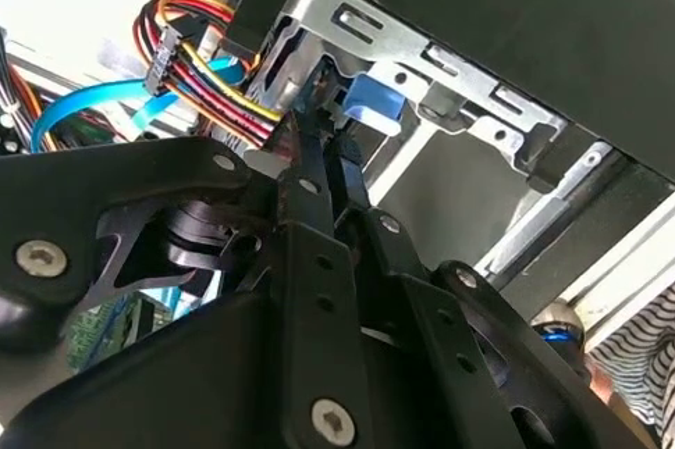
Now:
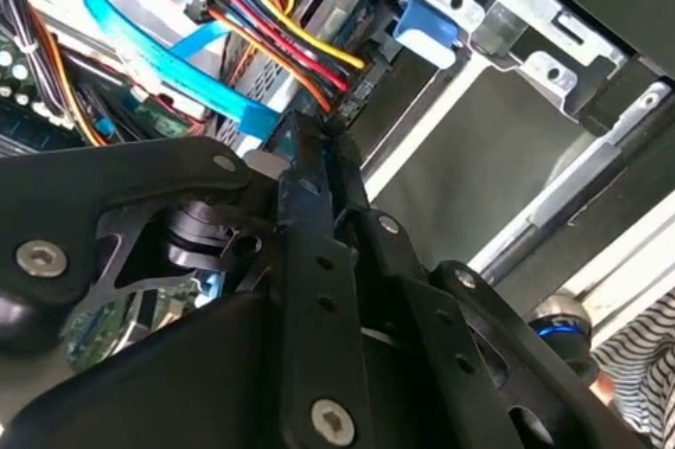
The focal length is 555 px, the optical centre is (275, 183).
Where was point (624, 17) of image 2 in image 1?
[556, 92]
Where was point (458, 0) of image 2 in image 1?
[402, 75]
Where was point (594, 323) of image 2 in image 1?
[587, 328]
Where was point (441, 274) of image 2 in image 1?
on the gripper
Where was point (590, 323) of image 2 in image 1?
[583, 328]
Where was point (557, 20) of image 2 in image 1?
[495, 93]
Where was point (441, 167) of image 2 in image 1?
[417, 199]
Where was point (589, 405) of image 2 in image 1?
on the gripper
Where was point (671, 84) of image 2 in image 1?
[610, 145]
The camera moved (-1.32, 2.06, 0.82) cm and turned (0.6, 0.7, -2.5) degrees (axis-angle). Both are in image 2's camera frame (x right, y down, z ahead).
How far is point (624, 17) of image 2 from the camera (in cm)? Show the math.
Match in image 1: (556, 92)
Lens distortion: small
Without the rotation = (556, 92) rotated by (-0.6, -0.7, 2.5) degrees = (551, 111)
Parallax in y = 111 − 17 = 94 px
Pixels from centre = 111 − 183 = -72 px
Depth = (focal length × move down − pixels from centre × move ahead) / parallax = (555 × 2.06 − (-72) × 0.82) / 94 = (1143.3 − (-59.04)) / 94 = 1202.34 / 94 = 12.8 cm
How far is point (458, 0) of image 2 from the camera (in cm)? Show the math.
Match in image 1: (402, 75)
Lens distortion: small
Without the rotation = (402, 75) rotated by (-0.6, -0.7, 2.5) degrees = (399, 87)
Parallax in y = 87 − 0 = 87 px
Pixels from centre = 87 − 183 = -96 px
Depth = (focal length × move down − pixels from centre × move ahead) / parallax = (555 × 2.06 − (-96) × 0.82) / 87 = (1143.3 − (-78.72)) / 87 = 1222.02 / 87 = 14.0 cm
